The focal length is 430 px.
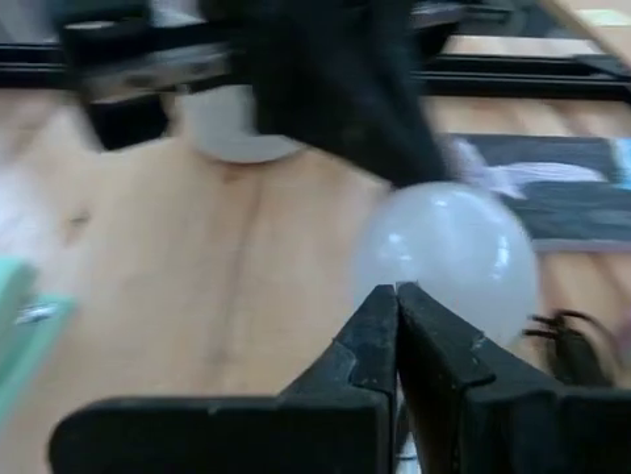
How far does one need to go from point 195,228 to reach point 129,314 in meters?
0.08

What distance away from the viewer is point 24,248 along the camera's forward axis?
1.021ft

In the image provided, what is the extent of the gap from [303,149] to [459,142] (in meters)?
0.15

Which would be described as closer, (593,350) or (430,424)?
(430,424)

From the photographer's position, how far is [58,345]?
0.26 m

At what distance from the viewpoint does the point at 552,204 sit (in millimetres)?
324

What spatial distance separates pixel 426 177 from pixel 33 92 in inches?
19.05

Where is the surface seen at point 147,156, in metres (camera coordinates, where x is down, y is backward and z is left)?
(-0.071, -0.389, 0.147)

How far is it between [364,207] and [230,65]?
0.655ft

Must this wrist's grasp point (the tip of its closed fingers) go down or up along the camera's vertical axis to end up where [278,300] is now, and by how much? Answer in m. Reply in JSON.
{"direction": "down", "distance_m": 0.022}

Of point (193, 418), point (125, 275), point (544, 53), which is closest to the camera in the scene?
point (193, 418)

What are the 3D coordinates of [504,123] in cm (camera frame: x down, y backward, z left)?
(-11.8, -42.5, -19.6)

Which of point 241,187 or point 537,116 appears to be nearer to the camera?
point 241,187

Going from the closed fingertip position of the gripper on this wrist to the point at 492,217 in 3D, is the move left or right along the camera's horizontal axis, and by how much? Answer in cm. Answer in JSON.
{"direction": "right", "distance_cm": 3.3}

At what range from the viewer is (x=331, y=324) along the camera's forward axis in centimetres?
26.2

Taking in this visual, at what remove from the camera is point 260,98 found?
0.16 metres

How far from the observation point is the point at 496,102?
45.7 centimetres

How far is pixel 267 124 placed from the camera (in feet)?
0.55

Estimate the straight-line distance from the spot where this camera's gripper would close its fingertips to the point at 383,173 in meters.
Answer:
0.06

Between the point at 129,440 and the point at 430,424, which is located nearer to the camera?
the point at 129,440

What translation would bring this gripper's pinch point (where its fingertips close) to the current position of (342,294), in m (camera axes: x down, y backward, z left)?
(0.019, -0.170, 0.002)

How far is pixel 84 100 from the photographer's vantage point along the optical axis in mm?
132

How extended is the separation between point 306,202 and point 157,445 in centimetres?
31.0

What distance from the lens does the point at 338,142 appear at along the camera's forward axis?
0.16 meters

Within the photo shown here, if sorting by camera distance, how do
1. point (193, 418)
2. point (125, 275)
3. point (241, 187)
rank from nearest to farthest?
point (193, 418) < point (125, 275) < point (241, 187)

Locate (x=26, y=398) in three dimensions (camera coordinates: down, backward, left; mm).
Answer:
(84, -234, 149)

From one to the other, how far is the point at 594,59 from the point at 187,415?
613mm
